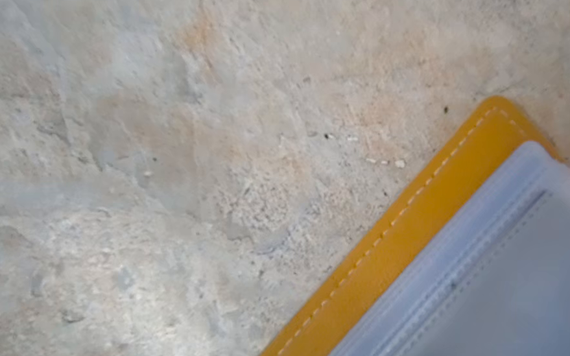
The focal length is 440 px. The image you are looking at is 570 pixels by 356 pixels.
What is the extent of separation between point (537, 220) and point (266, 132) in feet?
0.224

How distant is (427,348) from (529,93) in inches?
2.55

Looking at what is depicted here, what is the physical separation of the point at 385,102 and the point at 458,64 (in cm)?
2.1

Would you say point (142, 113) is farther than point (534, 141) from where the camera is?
Yes

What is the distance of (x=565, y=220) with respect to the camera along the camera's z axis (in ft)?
0.291

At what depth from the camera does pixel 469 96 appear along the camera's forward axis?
0.105 m

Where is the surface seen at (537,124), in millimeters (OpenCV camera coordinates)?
(64, -13, 101)

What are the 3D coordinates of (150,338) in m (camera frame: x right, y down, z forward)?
(-0.030, 0.036, 0.114)

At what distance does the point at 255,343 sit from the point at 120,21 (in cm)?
8.1

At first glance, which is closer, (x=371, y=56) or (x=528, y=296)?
(x=528, y=296)

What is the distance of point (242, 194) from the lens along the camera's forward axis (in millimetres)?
113

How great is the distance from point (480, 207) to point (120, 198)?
0.086 m

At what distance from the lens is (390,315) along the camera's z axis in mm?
95

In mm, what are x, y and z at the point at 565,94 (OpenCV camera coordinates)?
(72, -20, 100)

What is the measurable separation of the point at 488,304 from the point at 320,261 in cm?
4.1

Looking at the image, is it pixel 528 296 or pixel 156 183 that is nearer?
pixel 528 296

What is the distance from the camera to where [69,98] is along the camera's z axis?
0.122 m

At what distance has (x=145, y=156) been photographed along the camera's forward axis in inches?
4.64

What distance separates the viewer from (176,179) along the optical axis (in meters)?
0.116

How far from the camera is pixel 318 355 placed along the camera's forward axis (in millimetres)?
99

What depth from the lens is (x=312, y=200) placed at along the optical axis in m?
0.110
